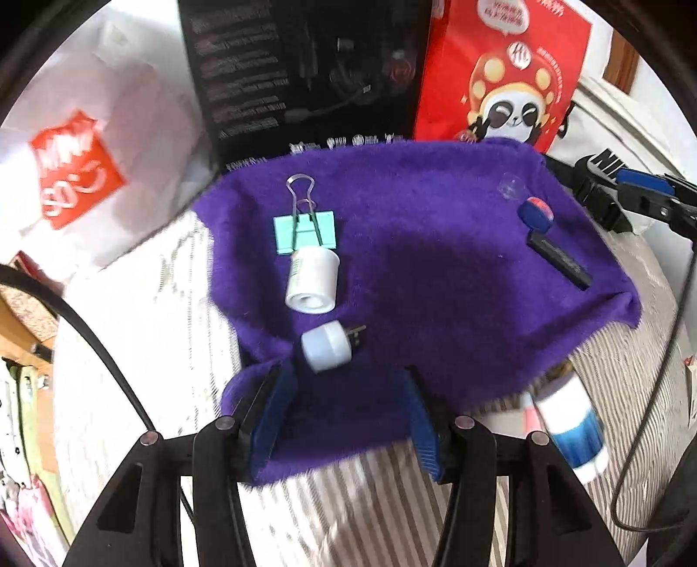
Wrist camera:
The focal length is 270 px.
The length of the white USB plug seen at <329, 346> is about 3.5 cm.
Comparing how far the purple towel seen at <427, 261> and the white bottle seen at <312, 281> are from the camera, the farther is the purple towel.
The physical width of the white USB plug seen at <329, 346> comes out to 2.4 cm.
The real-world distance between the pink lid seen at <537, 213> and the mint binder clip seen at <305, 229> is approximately 21.4 cm.
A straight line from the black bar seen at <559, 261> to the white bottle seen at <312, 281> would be 21.3 cm long.
